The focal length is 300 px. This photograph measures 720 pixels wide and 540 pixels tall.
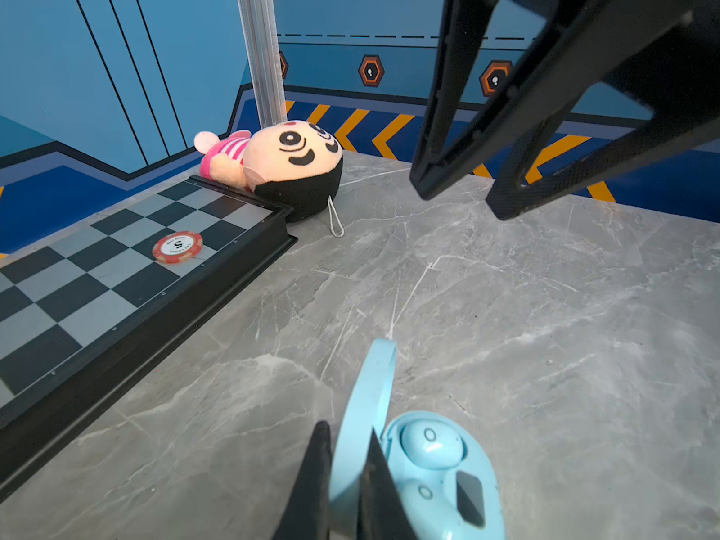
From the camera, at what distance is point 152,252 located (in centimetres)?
24.7

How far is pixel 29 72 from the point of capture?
0.304 m

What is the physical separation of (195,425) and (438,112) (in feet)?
0.690

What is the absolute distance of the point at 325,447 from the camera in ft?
0.260

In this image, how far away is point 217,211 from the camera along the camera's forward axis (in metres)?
0.301

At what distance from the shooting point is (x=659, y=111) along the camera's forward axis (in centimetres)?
10.7

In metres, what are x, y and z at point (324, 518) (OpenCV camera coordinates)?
(-0.007, 0.046, 0.061)

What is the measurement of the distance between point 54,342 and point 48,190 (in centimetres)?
27.9

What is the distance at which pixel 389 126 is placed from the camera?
535mm

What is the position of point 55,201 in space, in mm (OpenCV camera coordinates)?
(-380, -80, 353)

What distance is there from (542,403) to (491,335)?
0.053 m

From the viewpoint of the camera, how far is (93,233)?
27.1cm

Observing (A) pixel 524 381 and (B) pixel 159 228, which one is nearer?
(A) pixel 524 381

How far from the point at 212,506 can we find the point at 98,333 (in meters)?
0.125

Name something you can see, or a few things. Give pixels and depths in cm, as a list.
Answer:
- raised lid [369, 402]: 8.4 cm

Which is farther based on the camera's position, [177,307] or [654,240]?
[654,240]

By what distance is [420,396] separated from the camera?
0.205 metres

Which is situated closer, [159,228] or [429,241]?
[159,228]
